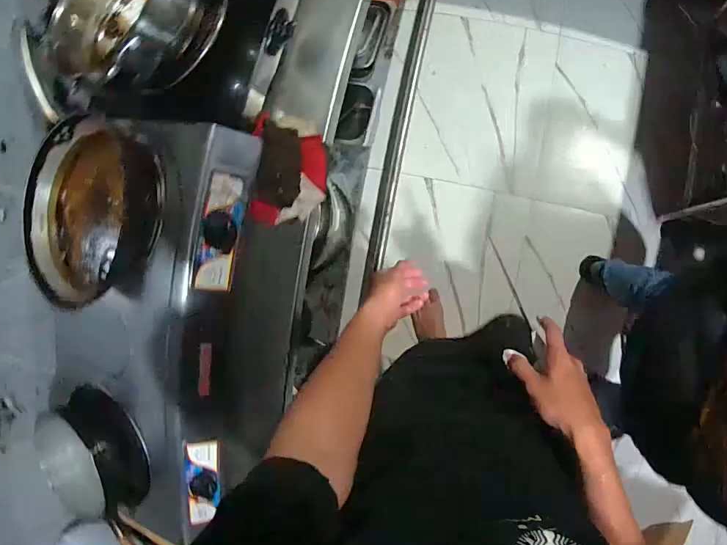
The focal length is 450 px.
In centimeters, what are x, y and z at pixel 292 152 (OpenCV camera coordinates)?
(-11.2, -18.1, 67.2)

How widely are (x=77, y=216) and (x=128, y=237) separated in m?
0.116

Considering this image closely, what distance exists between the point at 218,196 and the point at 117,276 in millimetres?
210

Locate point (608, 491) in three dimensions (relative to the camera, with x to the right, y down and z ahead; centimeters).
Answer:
(24.4, 23.3, 38.0)

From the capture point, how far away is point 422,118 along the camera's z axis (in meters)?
1.427

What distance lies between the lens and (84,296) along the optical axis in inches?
25.25

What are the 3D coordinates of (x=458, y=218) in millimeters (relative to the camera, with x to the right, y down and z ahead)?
(302, -174, 1414)

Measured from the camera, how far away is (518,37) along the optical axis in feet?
4.340

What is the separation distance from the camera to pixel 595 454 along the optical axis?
1.326 ft

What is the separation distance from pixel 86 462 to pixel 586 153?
1545mm

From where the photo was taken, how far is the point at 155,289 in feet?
2.048

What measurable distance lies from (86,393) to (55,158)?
39.6 cm

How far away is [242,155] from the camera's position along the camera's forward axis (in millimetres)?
638

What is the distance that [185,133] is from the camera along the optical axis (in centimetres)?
60.5

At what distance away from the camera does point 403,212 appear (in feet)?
4.721

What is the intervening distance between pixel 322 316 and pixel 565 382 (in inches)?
37.62

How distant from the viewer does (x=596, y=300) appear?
4.123 ft
